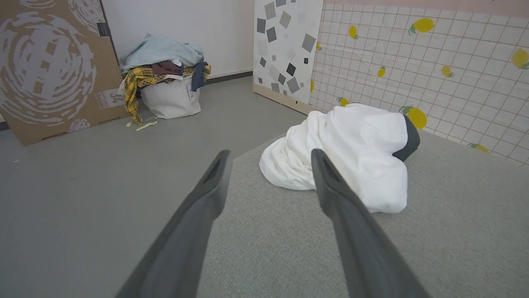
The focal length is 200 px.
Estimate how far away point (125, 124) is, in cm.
124.4
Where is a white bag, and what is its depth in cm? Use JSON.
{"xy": [169, 99], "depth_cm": 120.6}
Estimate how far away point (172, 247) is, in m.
0.061
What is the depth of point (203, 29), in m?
1.599
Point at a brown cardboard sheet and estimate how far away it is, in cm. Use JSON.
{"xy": [49, 70], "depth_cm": 95.0}
